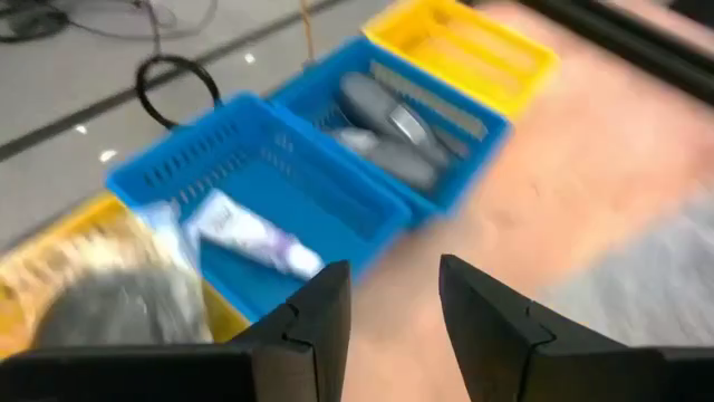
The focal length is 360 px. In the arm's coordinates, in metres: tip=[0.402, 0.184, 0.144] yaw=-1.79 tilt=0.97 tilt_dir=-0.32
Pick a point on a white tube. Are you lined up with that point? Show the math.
White tube: at (251, 233)
Where the gripper would land if lowered vertically: (343, 365)
Error right in the image ≈ -0.066 m
Error up in the image ≈ 0.077 m
Image right, in the arm's axes = (cos(yaw), sin(yaw)) = (cos(-1.79), sin(-1.79)) = (-0.217, -0.976)
Image up, in the arm's axes = (-sin(yaw), cos(yaw)) = (0.976, -0.217)
Move = error right · image right + error up · image up = -0.066 · (-0.217, -0.976) + 0.077 · (0.976, -0.217) = (0.089, 0.048) m
New position = tip + move = (0.402, 0.184) + (0.089, 0.048) = (0.491, 0.232) m
Distance to move = √(0.089² + 0.048²) = 0.101 m
Lined up (within 0.02 m)? 0.101 ≥ 0.02, so no
